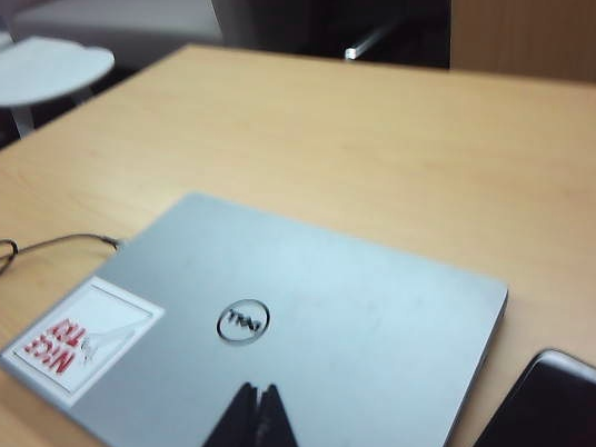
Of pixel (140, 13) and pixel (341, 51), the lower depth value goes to pixel (341, 51).
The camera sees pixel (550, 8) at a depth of 1.63 m.
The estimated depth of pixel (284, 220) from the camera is 0.46 m.
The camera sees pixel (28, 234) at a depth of 0.55 m.
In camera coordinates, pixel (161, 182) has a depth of 0.59 m.
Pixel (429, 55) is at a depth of 2.05 m.
